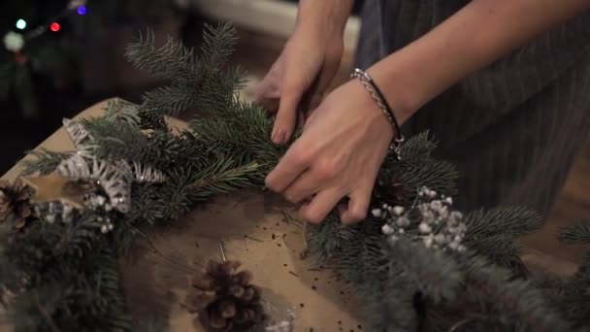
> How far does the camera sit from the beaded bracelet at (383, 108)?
Roughly 0.514 metres
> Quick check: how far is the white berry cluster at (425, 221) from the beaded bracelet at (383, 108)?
Roughly 0.082 metres
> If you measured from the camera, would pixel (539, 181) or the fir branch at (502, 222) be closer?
The fir branch at (502, 222)
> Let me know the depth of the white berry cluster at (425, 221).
Roughly 0.483 metres
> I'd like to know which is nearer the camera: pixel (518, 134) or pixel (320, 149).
Pixel (320, 149)
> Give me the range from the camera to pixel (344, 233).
Roughly 0.503 metres
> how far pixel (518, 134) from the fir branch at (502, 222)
Roughly 0.192 metres
